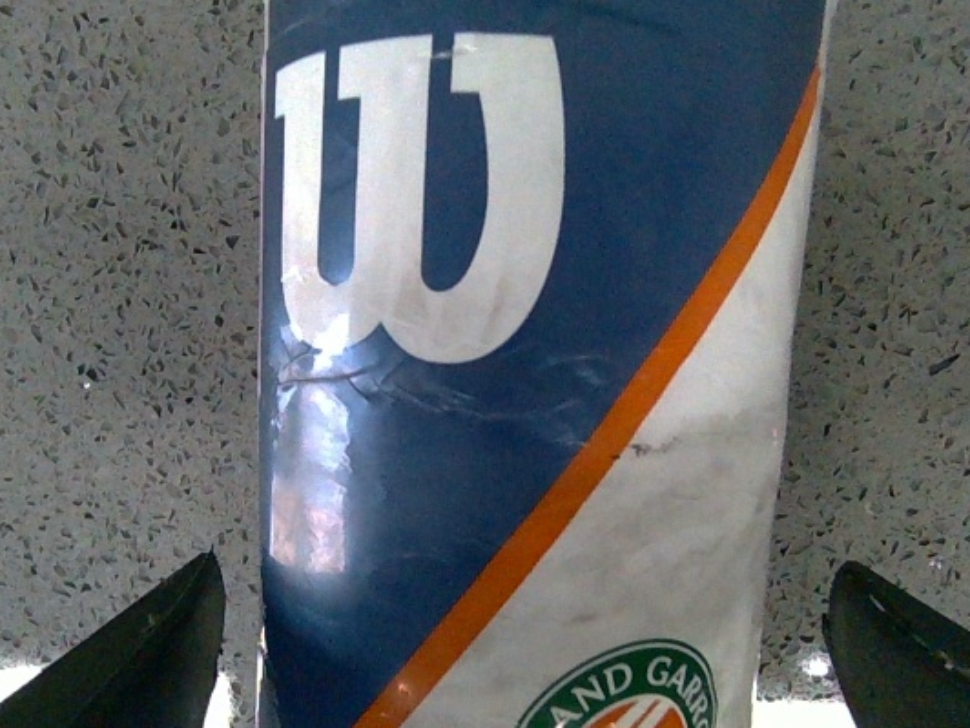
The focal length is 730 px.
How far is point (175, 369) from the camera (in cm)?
14.7
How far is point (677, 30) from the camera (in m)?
0.065
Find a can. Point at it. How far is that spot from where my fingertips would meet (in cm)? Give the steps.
Where the fingertips would meet: pixel (510, 579), depth ~ 10.0 cm
Can: pixel (538, 174), depth ~ 6.5 cm
Forward = object depth - fingertip depth = 6.5 - 10.0 = -3.5 cm
Right of the fingertips ~ 0.0 cm
Down from the fingertips ~ -4.4 cm
Straight-line distance = sqrt(forward**2 + right**2 + down**2) = sqrt((-3.5)**2 + 0.0**2 + (-4.4)**2) = 5.6 cm
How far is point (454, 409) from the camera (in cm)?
6.9
